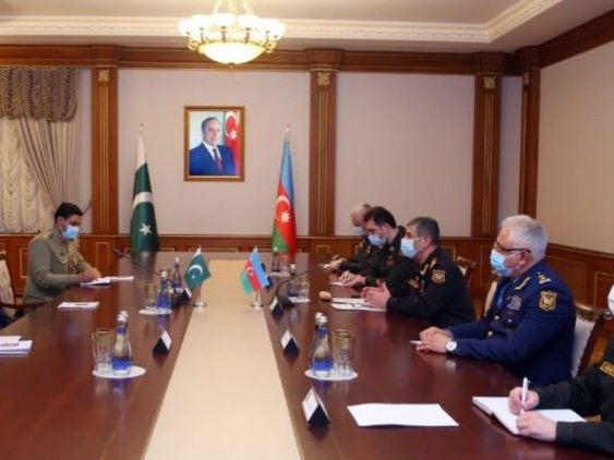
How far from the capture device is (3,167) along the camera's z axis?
26.4 feet

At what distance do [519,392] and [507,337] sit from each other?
2.89ft

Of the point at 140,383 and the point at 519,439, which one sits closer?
the point at 519,439

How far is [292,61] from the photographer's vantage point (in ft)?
26.9

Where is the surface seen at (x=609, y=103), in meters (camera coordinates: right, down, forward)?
(2.62, -1.10, 6.74)

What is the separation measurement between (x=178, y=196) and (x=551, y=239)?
3944 millimetres

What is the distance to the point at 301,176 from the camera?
839 centimetres

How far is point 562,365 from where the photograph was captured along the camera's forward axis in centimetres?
289

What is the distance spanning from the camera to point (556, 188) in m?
7.74

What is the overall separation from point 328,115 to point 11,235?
367cm

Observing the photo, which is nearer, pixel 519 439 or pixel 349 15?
pixel 519 439

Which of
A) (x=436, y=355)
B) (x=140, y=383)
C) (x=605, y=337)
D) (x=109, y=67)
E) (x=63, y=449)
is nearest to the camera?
(x=63, y=449)

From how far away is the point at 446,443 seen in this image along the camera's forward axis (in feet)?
6.03

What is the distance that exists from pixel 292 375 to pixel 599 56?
5556 millimetres

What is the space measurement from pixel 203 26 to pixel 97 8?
226 cm

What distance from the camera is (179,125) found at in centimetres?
822

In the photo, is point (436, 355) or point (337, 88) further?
point (337, 88)

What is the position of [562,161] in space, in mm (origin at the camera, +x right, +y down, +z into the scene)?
(2517, -674, 7636)

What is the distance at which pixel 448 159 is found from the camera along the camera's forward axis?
8.52 metres

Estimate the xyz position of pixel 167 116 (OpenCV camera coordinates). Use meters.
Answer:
(-1.52, -1.24, 8.19)

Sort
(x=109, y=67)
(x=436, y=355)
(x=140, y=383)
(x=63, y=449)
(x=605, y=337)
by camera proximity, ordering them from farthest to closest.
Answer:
(x=109, y=67), (x=605, y=337), (x=436, y=355), (x=140, y=383), (x=63, y=449)

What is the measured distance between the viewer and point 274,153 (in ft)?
27.4

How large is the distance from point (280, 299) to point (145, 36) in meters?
4.58
